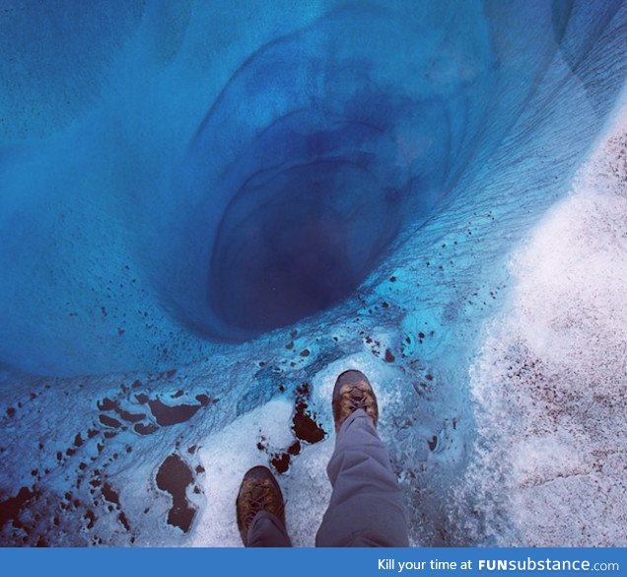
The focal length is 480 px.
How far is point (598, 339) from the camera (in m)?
1.187
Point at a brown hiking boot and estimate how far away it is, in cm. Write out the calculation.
Position in the image: (257, 498)
Edge pixels: (243, 543), (268, 468)
Size in the image = √((268 - 243)² + (543 - 468)²) = 79 px
Physical size ≈ 19.7 cm
Depth = focal length × physical size / size in the image = 480 × 19.7 / 79 = 119.7 cm
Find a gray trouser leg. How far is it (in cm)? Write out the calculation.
Position in the image: (362, 491)
Edge pixels: (356, 410), (367, 545)
Size in the image = √((367 - 356)² + (545 - 410)²) = 135 px
Physical size ≈ 28.5 cm
Depth = focal length × physical size / size in the image = 480 × 28.5 / 135 = 101.3 cm
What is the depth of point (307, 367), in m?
1.363
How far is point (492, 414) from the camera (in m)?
1.189
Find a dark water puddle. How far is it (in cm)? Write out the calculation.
Position in the image: (176, 488)
Edge pixels: (171, 455), (184, 532)
Size in the image = √((184 - 171)² + (532 - 455)²) = 78 px
Physical size ≈ 20.6 cm
Depth = focal length × physical size / size in the image = 480 × 20.6 / 78 = 126.8 cm
